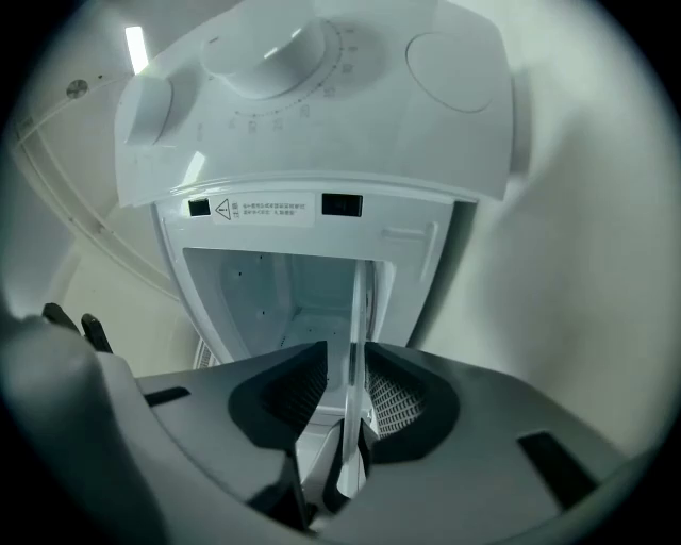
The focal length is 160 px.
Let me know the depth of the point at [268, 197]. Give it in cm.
about 8.1 centimetres
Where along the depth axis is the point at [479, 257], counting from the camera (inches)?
about 3.2 inches
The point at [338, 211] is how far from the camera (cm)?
about 8.3 centimetres
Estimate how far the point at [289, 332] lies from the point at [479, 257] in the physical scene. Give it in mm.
about 400 millimetres
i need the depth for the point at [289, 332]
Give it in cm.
about 37.2 centimetres
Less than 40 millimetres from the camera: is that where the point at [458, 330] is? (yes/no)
no
